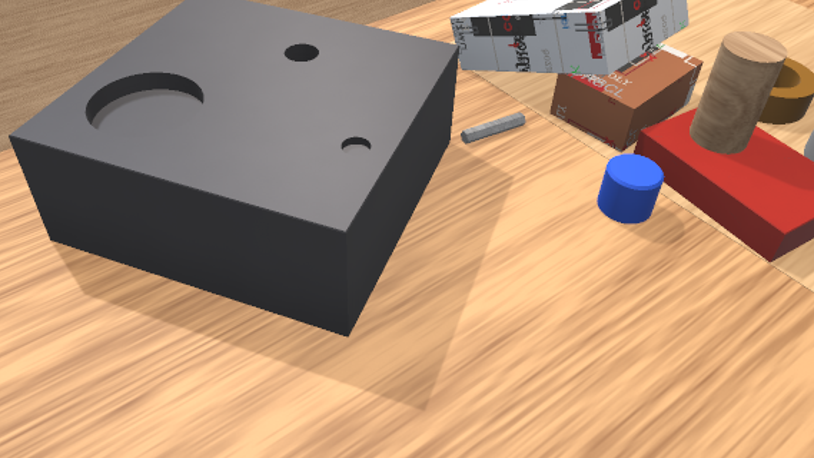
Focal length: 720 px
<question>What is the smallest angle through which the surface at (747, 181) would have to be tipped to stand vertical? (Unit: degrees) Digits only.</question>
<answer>90</answer>
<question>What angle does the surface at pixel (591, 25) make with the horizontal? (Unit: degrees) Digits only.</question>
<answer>90</answer>
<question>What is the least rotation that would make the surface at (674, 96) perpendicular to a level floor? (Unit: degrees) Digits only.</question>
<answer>0</answer>
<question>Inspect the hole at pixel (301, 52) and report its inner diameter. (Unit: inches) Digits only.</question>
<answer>0.7</answer>
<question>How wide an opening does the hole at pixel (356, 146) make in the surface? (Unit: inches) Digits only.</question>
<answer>0.5</answer>
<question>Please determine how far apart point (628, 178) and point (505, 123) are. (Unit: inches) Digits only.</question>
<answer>3.4</answer>
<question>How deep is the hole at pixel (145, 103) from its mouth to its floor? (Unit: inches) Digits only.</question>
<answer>0.4</answer>
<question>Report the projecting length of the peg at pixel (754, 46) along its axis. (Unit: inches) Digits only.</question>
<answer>2.2</answer>
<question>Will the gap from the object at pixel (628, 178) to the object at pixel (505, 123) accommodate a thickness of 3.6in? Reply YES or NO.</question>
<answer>NO</answer>
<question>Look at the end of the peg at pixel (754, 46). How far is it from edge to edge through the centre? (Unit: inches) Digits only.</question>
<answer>1.2</answer>
